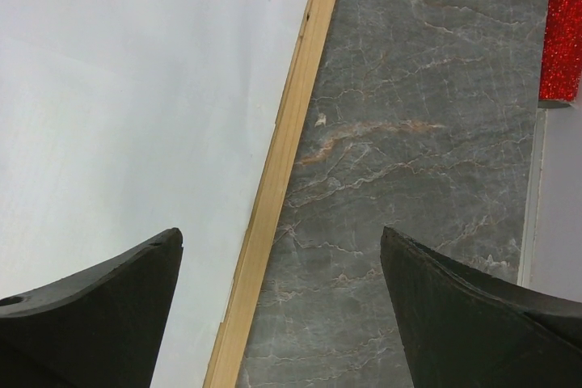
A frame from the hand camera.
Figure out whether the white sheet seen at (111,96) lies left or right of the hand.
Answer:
left
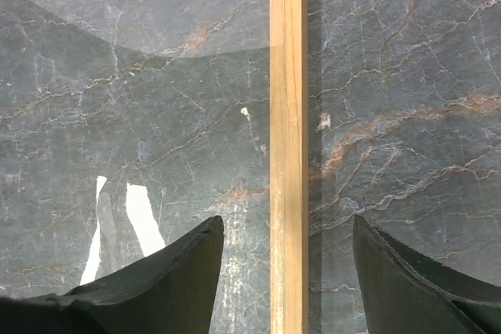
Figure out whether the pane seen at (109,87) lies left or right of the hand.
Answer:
left
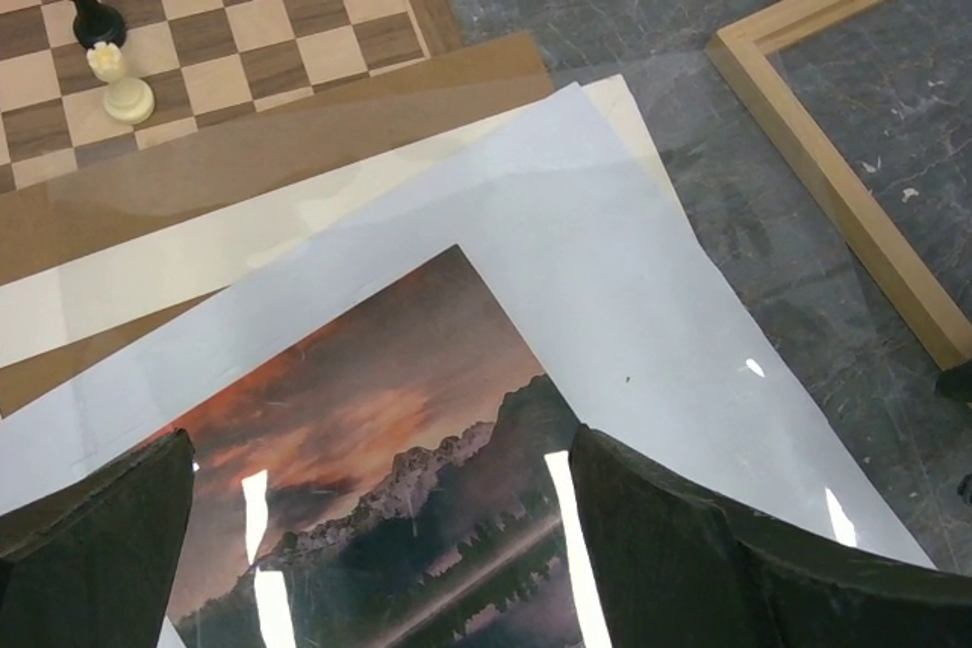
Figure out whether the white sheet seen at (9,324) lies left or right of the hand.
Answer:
left
